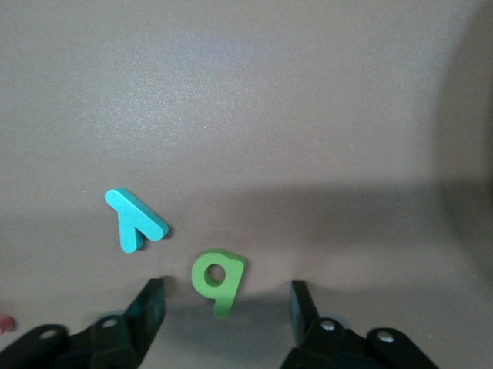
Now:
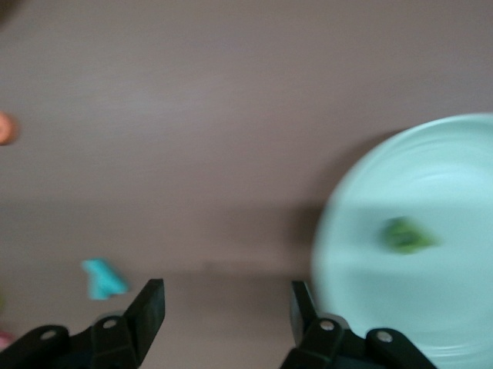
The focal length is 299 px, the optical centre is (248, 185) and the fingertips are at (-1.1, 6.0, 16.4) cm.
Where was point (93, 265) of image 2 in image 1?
[120, 199]
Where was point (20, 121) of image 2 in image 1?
out of view
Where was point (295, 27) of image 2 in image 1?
out of view
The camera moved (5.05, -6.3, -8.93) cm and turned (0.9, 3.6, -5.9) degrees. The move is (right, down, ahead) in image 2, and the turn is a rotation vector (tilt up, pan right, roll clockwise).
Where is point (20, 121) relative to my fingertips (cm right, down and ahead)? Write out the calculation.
In image 1: out of view, so can't triangulate
Estimated depth ≈ 23.1 cm
Right of the camera ≈ -17.9 cm
Down from the camera ≈ -5.0 cm
Offset = (right, down, depth) - fingertips = (-17.9, -5.0, 23.1) - (-1.1, 6.0, 16.4) = (-16.8, -11.0, 6.7) cm
Is that point where the fingertips would close? no
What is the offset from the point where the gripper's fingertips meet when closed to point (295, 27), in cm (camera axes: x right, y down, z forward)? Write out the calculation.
In image 1: out of view, so can't triangulate
Estimated depth ≈ 21.9 cm
Right of the camera = (x - centre x) × depth / focal length = (295 - 248) × 21.9 / 299 = 3.4 cm
Down from the camera = (y - centre y) × depth / focal length = (27 - 185) × 21.9 / 299 = -11.6 cm
Offset = (right, down, depth) - fingertips = (3.4, -11.6, 21.9) - (-1.1, 6.0, 16.4) = (4.5, -17.6, 5.5) cm
Is that point where the fingertips would close? no
